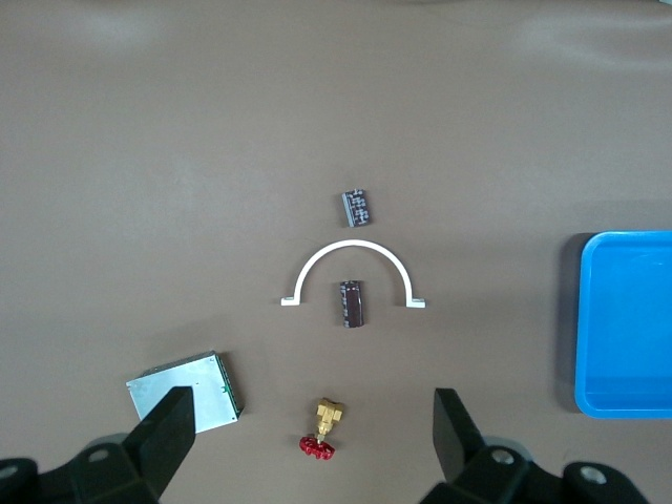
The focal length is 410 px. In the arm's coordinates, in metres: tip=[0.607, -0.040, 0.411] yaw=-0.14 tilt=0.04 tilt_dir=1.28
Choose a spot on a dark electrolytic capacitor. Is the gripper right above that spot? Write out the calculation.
Dark electrolytic capacitor: at (351, 289)
Going straight down, the gripper lands at: (331, 286)
Error right in the image ≈ 0.028 m
Error up in the image ≈ -0.001 m
Image right, in the arm's axes = (cos(yaw), sin(yaw)) = (cos(-0.14), sin(-0.14)) = (0.990, -0.140)
Image up, in the arm's axes = (-sin(yaw), cos(yaw)) = (0.140, 0.990)
Move = error right × image right + error up × image up = 0.028 × (0.990, -0.140) + (-0.001) × (0.140, 0.990) = (0.028, -0.005) m
Target = tip + move = (0.607, -0.040) + (0.028, -0.005) = (0.635, -0.045) m
Distance to move = √(0.028² + (-0.005)²) = 0.028 m
Lined up (within 0.02 m)? 0.028 ≥ 0.02, so no
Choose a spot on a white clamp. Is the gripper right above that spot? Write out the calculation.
White clamp: at (288, 301)
Going straight down, the gripper lands at: (331, 286)
Error right in the image ≈ -0.058 m
Error up in the image ≈ -0.017 m
Image right, in the arm's axes = (cos(yaw), sin(yaw)) = (cos(-0.14), sin(-0.14)) = (0.990, -0.140)
Image up, in the arm's axes = (-sin(yaw), cos(yaw)) = (0.140, 0.990)
Move = error right × image right + error up × image up = -0.058 × (0.990, -0.140) + (-0.017) × (0.140, 0.990) = (-0.060, -0.009) m
Target = tip + move = (0.607, -0.040) + (-0.060, -0.009) = (0.547, -0.049) m
Distance to move = √((-0.060)² + (-0.009)²) = 0.061 m
Lined up (within 0.02 m)? 0.061 ≥ 0.02, so no
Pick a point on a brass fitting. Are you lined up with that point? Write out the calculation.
Brass fitting: at (330, 412)
Going straight down, the gripper lands at: (331, 286)
Error right in the image ≈ -0.003 m
Error up in the image ≈ -0.177 m
Image right, in the arm's axes = (cos(yaw), sin(yaw)) = (cos(-0.14), sin(-0.14)) = (0.990, -0.140)
Image up, in the arm's axes = (-sin(yaw), cos(yaw)) = (0.140, 0.990)
Move = error right × image right + error up × image up = -0.003 × (0.990, -0.140) + (-0.177) × (0.140, 0.990) = (-0.028, -0.175) m
Target = tip + move = (0.607, -0.040) + (-0.028, -0.175) = (0.579, -0.215) m
Distance to move = √((-0.028)² + (-0.175)²) = 0.177 m
Lined up (within 0.02 m)? 0.177 ≥ 0.02, so no
